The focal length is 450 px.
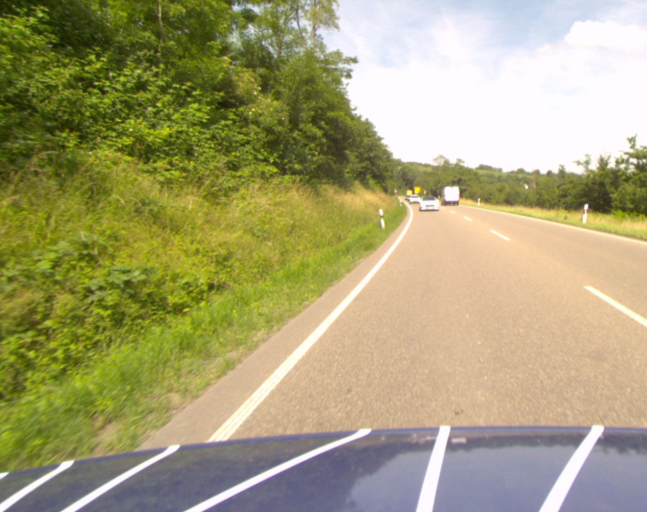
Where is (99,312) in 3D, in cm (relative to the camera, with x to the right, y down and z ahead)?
(-237, 59, 612)

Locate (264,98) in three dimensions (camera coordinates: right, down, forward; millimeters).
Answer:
(-2534, -7436, 22114)

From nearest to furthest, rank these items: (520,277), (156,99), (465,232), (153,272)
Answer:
1. (153,272)
2. (520,277)
3. (156,99)
4. (465,232)

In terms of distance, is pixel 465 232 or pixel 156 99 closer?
pixel 156 99

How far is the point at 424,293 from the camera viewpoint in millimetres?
7717

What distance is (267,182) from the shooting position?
18420mm

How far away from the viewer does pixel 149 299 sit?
723 centimetres

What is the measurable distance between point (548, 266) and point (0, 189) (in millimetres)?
9284

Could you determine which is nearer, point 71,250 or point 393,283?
point 71,250

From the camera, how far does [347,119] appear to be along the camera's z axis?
2663 cm

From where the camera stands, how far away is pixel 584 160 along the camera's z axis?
50.0 m

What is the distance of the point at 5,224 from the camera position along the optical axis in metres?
6.25

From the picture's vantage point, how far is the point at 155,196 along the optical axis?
8.95 m

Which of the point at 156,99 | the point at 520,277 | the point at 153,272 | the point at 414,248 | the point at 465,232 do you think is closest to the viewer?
the point at 153,272

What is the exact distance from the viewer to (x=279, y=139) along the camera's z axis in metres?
21.0

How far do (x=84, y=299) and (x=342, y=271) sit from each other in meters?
5.25

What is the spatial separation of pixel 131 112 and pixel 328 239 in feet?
20.2

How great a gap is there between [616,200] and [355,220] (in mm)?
31233

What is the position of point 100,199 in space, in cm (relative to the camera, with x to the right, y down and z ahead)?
(-323, -93, 808)

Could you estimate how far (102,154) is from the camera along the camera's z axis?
10.1m

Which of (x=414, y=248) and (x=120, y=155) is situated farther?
(x=414, y=248)

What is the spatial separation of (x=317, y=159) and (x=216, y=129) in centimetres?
1166

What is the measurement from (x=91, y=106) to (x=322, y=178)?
17.7 metres
